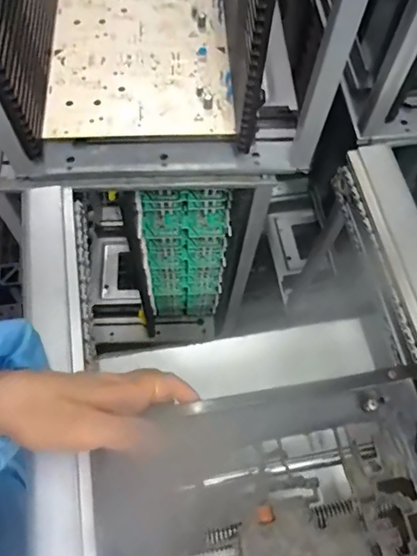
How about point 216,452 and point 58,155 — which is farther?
point 58,155

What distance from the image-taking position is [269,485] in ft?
1.14

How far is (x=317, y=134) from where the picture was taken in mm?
462

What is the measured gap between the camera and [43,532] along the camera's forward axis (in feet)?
1.06

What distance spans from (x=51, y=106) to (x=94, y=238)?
2.221 feet

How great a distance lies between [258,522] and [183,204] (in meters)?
0.42

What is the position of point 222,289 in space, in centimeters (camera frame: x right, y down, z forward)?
(2.4, 2.0, 82.1)

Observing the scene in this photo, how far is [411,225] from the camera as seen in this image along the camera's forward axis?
0.44 m

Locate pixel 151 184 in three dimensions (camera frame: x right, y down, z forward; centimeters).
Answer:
(-6.4, -10.5, 50.9)

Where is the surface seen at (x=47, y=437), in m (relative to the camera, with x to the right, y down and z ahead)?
(-0.095, 0.093, 0.266)

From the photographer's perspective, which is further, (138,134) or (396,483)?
(138,134)

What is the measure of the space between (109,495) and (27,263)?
214mm

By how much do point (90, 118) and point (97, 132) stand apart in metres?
0.02

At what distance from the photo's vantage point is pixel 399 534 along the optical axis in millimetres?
337

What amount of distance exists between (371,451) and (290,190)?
0.92 m

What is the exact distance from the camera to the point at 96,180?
500 millimetres

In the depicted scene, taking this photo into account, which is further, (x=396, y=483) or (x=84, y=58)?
(x=84, y=58)

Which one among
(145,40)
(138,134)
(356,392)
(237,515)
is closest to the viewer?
(237,515)

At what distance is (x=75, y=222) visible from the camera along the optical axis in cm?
43.8

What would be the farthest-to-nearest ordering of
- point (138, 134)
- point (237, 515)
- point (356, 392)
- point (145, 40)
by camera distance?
point (145, 40) > point (138, 134) > point (356, 392) > point (237, 515)

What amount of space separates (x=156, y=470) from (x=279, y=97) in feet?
1.46

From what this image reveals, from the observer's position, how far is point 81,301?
410 mm

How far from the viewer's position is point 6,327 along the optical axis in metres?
0.29
